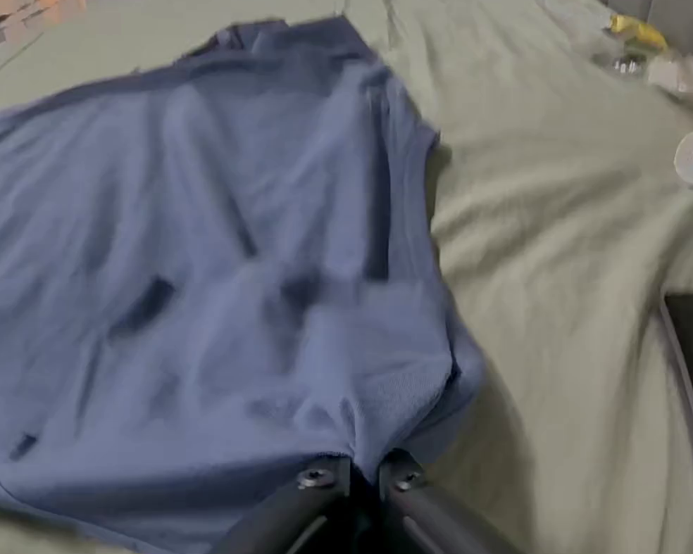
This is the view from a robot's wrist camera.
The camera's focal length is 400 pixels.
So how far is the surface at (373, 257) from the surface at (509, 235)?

91 millimeters.

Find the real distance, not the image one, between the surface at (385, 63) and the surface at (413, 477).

406 millimeters.

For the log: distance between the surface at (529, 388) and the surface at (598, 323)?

63 millimeters.

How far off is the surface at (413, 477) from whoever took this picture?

86 millimeters.

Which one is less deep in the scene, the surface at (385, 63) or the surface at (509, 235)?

The surface at (509, 235).

